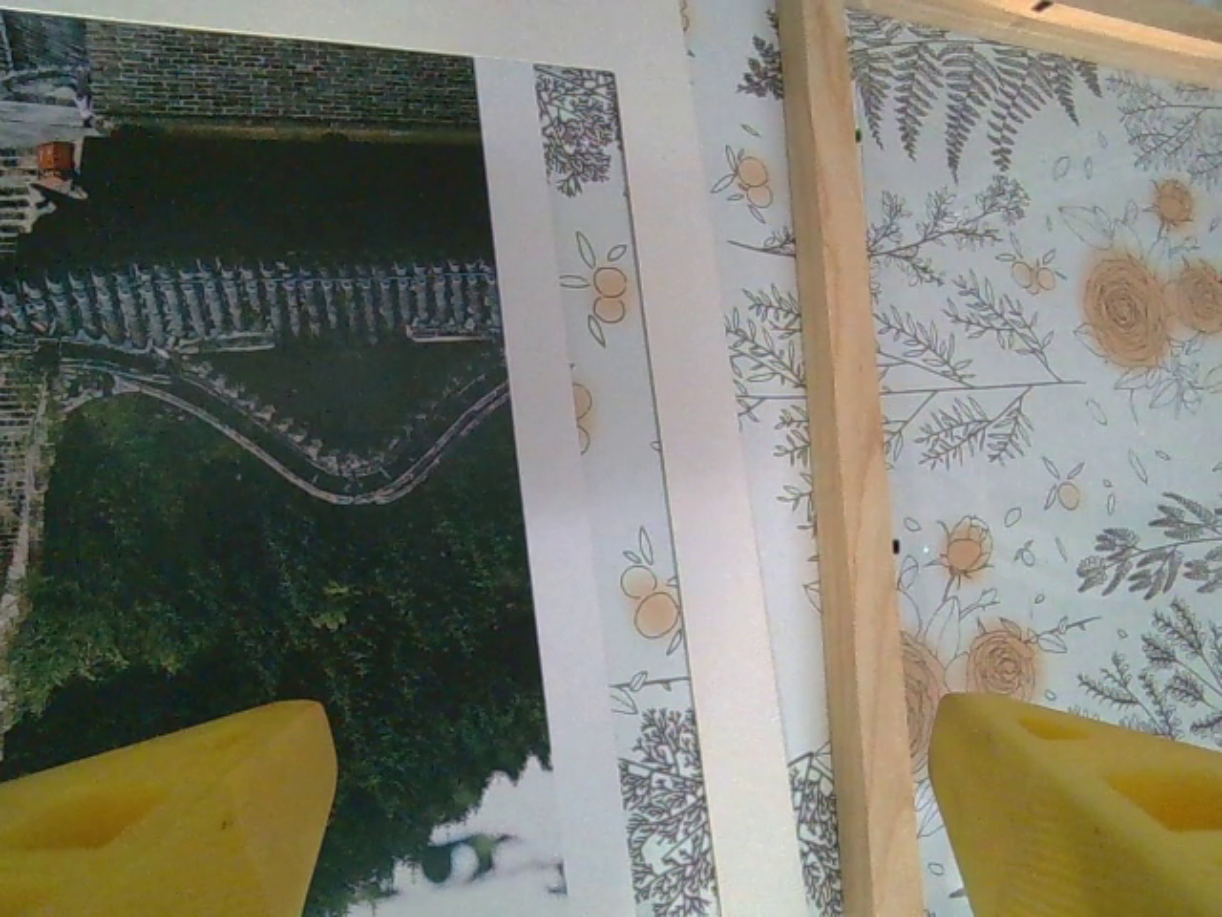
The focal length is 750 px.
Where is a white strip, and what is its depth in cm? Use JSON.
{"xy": [583, 759], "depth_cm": 18.4}
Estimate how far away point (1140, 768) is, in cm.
7.0
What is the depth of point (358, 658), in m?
0.172
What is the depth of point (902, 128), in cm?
24.8
